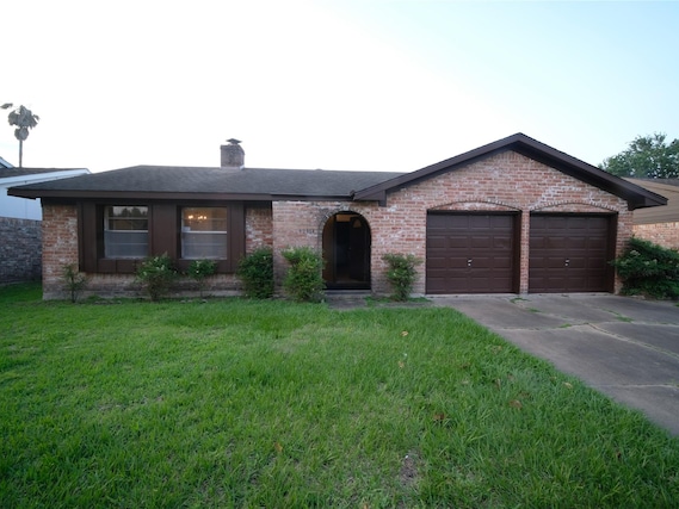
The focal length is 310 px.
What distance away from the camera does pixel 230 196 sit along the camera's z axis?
26.2 ft

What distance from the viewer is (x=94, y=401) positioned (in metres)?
2.88

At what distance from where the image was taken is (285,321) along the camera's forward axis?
5506 mm

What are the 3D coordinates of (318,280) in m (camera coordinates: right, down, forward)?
(-0.49, 0.61, 7.29)

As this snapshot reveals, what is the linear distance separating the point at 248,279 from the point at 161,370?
4453 millimetres

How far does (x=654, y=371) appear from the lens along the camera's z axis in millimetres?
3403

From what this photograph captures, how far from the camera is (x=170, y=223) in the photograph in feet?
27.2

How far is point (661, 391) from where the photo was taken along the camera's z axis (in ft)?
9.70

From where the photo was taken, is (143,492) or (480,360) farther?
(480,360)

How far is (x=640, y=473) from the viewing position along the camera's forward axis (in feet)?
6.18

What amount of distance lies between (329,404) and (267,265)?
217 inches

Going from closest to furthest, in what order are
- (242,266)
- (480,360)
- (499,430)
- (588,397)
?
(499,430) < (588,397) < (480,360) < (242,266)

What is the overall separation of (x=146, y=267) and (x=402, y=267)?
20.8ft

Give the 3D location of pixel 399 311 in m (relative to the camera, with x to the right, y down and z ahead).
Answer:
(1.23, 1.16, 6.24)

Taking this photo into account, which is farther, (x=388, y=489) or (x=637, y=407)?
(x=637, y=407)

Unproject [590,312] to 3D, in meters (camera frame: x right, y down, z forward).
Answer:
(5.19, 1.20, 6.18)

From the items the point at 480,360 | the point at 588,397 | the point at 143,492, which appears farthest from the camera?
the point at 480,360

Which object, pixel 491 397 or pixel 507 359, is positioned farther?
pixel 507 359

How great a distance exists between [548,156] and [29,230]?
17.5 meters

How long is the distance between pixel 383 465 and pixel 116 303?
7986 mm

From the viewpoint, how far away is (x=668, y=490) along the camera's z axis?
1.77m

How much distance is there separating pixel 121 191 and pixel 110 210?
3.47ft

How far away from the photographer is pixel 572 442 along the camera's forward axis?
2174mm
